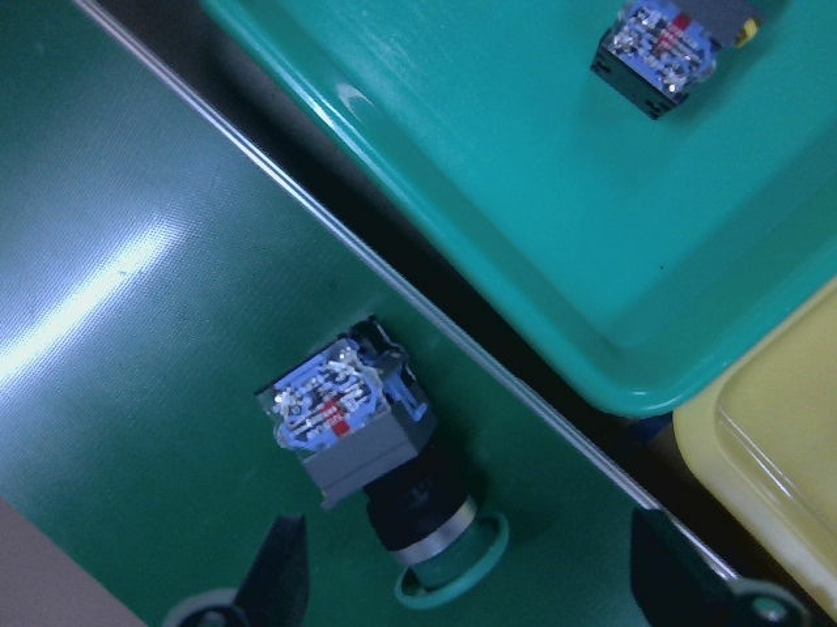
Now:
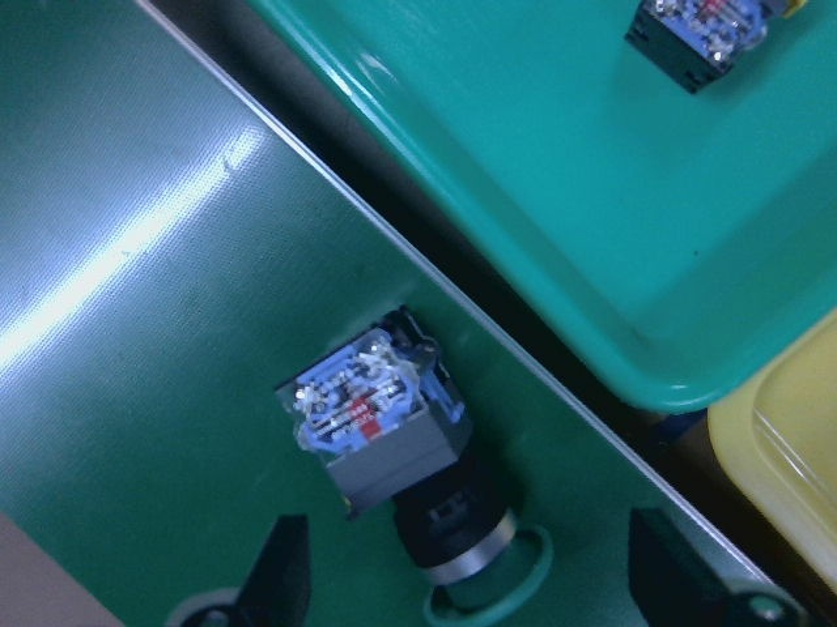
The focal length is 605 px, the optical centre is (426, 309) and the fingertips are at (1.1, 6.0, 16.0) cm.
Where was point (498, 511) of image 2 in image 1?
[459, 499]
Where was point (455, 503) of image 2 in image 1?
[418, 492]
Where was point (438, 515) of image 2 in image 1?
[404, 503]
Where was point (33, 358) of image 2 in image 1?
[41, 369]
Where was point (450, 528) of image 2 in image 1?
[414, 515]
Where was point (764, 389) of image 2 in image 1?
[728, 390]
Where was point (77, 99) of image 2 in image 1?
[74, 135]
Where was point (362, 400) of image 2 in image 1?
[333, 402]
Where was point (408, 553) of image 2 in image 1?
[379, 537]
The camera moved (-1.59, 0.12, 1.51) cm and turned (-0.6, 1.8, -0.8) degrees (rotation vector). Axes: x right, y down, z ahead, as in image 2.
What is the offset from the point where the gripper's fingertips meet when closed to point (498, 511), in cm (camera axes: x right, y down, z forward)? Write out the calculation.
In image 1: (459, 499)
Lens distortion: small
With the camera's turn undone = (459, 499) rotated by (0.6, -1.8, 0.8) degrees = (437, 492)
Disparity in x = 437 - 498 = -61 px
Pixels from centre = 437 - 426 = 11 px
Depth = (focal length * move right - pixels from centre * move ahead) / disparity = (605 * (-1.59) - 11 * 1.51) / (-61) = (-961.95 - 16.61) / (-61) = -978.56 / (-61) = 16.0 cm
Right of the camera = (x - centre x) * depth / focal length = (498 - 426) * 16.0 / 605 = 1.9 cm
Down from the camera = (y - centre y) * depth / focal length = (511 - 309) * 16.0 / 605 = 5.3 cm
From the fingertips = (right, down, depth) - fingertips = (1.9, 5.3, 16.0) - (1.1, 6.0, 16.0) = (0.8, -0.7, 0.0) cm
Would the fingertips close on that exact spot? yes
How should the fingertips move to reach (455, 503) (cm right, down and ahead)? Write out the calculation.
In image 1: (418, 492)
Lens distortion: small
With the camera's turn undone = (418, 492) rotated by (0.6, -1.8, 0.8) degrees = (397, 485)
Disparity in x = 397 - 455 = -58 px
Pixels from centre = 397 - 426 = -29 px
Depth = (focal length * move right - pixels from centre * move ahead) / disparity = (605 * (-1.59) - (-29) * 1.51) / (-58) = (-961.95 - (-43.79)) / (-58) = -918.16 / (-58) = 15.8 cm
Right of the camera = (x - centre x) * depth / focal length = (455 - 426) * 15.8 / 605 = 0.8 cm
Down from the camera = (y - centre y) * depth / focal length = (503 - 309) * 15.8 / 605 = 5.1 cm
From the fingertips = (right, down, depth) - fingertips = (0.8, 5.1, 15.8) - (1.1, 6.0, 16.0) = (-0.3, -0.9, -0.2) cm
Would the fingertips close on that exact spot? yes
